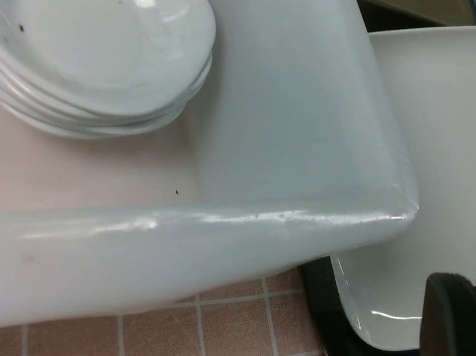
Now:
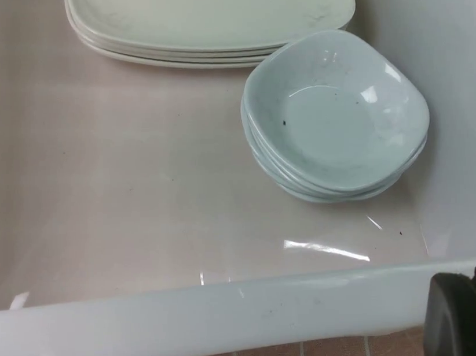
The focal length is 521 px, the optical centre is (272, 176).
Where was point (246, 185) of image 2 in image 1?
out of view
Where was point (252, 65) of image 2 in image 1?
out of view
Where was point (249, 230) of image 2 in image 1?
out of view
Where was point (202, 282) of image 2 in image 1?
out of view
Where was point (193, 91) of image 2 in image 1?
out of view
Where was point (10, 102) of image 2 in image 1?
out of view
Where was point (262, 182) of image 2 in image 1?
out of view
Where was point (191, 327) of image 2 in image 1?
out of view
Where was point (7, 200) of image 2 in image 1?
out of view
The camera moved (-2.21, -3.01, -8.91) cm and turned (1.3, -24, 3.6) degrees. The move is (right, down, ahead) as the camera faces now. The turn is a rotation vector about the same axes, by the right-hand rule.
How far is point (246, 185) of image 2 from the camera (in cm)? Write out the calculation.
Same point in image 1: out of view, so can't triangulate
Estimated depth ≈ 41.3 cm
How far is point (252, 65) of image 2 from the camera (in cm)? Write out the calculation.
Same point in image 1: out of view, so can't triangulate
Estimated depth ≈ 43.8 cm
